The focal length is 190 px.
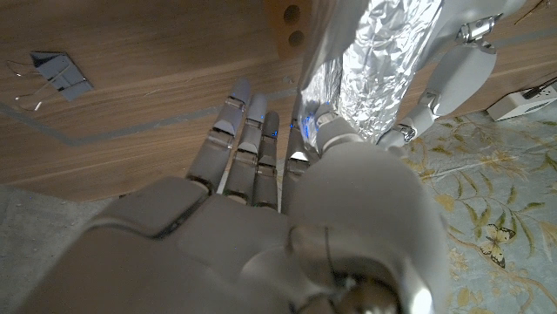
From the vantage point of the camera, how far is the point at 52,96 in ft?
0.913

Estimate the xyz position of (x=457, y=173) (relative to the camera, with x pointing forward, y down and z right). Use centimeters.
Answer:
(50.2, 2.3, 45.5)

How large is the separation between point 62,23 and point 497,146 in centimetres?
89.7

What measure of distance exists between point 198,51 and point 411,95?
1.558 feet

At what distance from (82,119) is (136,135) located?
0.077 metres

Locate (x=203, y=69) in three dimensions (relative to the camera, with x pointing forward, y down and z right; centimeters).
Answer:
(29.4, -13.2, -12.0)

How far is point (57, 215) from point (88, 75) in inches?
18.86

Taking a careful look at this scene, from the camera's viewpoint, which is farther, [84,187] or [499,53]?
[84,187]

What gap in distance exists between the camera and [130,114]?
33.7cm

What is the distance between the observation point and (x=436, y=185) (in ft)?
1.617

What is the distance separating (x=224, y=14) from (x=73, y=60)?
199mm

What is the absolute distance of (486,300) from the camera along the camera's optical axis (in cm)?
38.4

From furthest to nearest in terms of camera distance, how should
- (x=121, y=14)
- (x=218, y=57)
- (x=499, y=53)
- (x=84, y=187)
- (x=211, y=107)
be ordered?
(x=84, y=187)
(x=499, y=53)
(x=211, y=107)
(x=218, y=57)
(x=121, y=14)

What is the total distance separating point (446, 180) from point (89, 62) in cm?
73.1

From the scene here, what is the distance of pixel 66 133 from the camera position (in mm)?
342

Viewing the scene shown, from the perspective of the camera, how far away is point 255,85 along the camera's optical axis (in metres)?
0.340

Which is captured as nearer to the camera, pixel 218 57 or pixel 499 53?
pixel 218 57

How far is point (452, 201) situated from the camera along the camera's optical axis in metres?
0.469

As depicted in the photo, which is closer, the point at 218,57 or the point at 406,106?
the point at 218,57

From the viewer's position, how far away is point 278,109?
0.410m

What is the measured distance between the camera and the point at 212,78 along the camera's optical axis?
31.1 centimetres

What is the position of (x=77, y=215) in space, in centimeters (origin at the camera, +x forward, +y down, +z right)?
(55.9, 13.7, -59.2)

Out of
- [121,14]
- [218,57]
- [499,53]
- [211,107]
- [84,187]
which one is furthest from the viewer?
[84,187]
